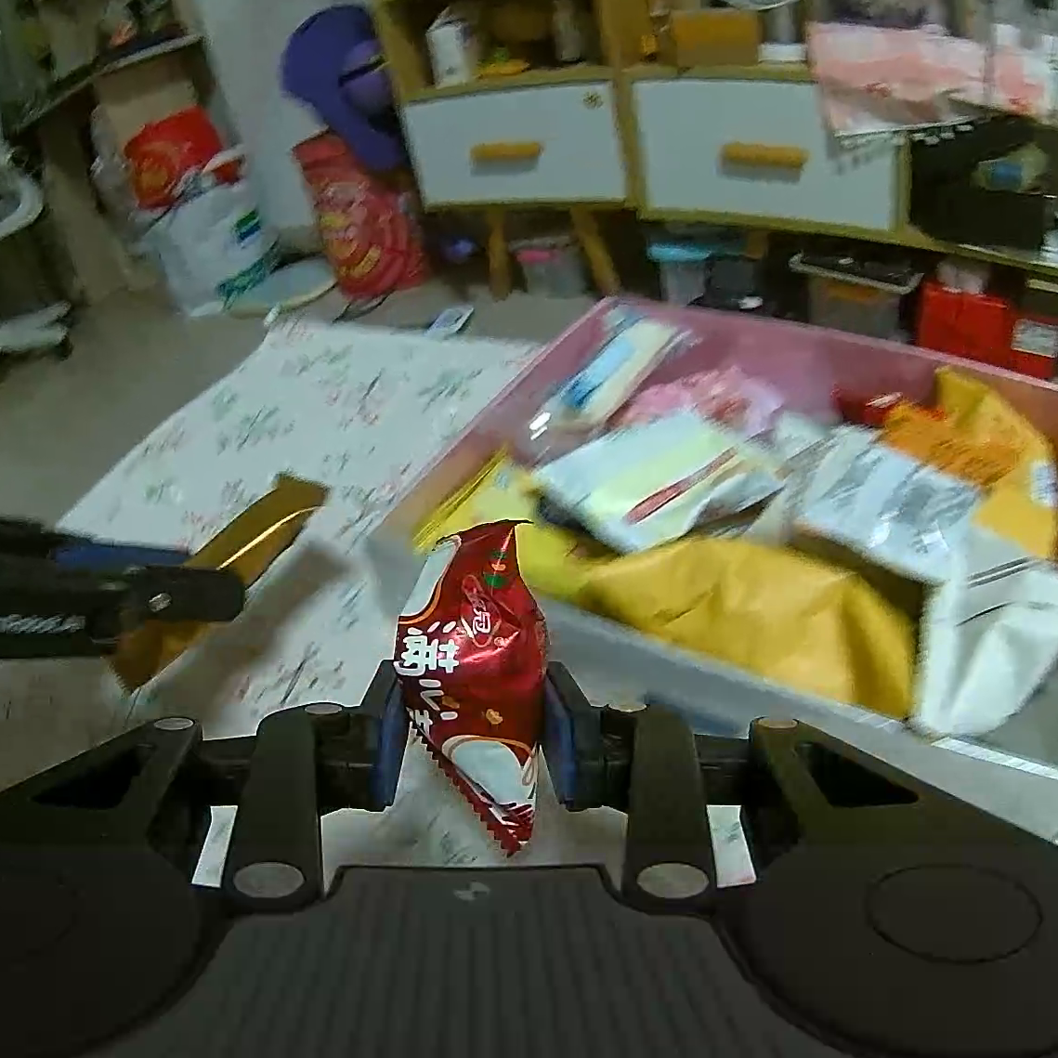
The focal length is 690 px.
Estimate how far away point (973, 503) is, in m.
0.164
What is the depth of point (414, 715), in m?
0.125
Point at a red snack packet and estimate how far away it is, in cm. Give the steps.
Position in the image: (469, 638)
Endpoints: (401, 681), (542, 689)
Size in pixels = sqrt((542 - 401)^2 + (689 - 681)^2) = 141 px
True size ≈ 2.6 cm
Depth = focal length * true size / size in pixels = 690 * 2.6 / 141 = 12.7 cm
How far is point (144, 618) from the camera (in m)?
0.158
